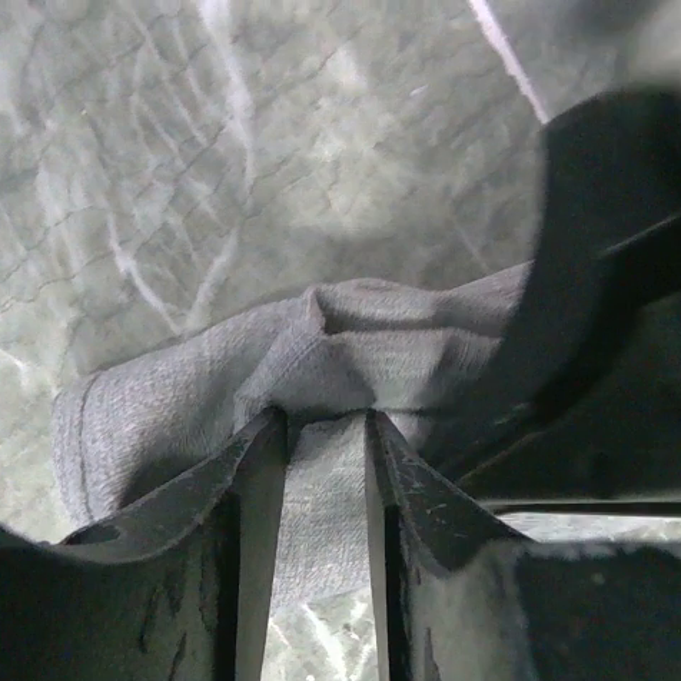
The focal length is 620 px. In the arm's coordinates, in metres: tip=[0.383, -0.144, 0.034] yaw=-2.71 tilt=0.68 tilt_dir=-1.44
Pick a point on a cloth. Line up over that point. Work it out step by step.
Cloth: at (365, 344)
Where the gripper would land: (323, 419)
Gap right in the image ≈ 0.008 m
Gap up in the image ≈ 0.019 m
Image right, in the arm's axes = (cos(yaw), sin(yaw)) = (cos(-2.71), sin(-2.71)) = (-0.908, -0.418)
Image up, in the arm's axes = (-sin(yaw), cos(yaw)) = (0.418, -0.908)
Move = gap right × image right + gap up × image up = 0.008 × (-0.908, -0.418) + 0.019 × (0.418, -0.908) = (0.001, -0.021) m
Goal = tip + move = (0.383, -0.144) + (0.001, -0.021) = (0.384, -0.165) m
Distance to move = √(0.001² + (-0.021)²) = 0.021 m
Lined up already (within 0.02 m)? 0.021 ≥ 0.02, so no
